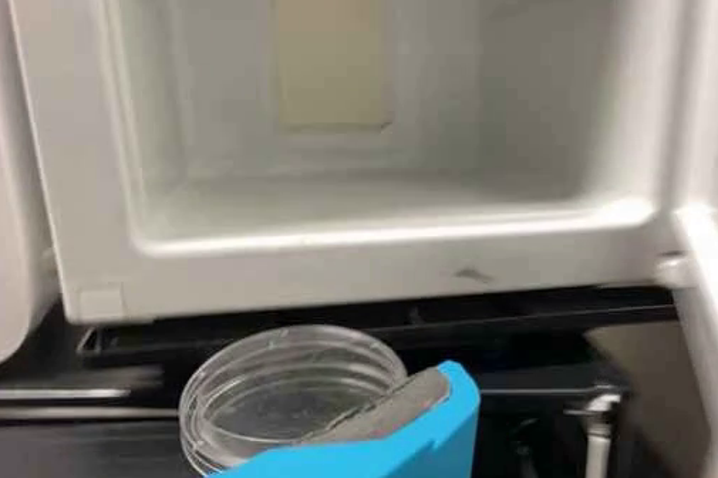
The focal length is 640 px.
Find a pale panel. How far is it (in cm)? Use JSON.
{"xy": [331, 46], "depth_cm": 54.8}
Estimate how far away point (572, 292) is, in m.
0.359
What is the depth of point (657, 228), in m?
0.345
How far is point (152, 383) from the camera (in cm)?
33.6
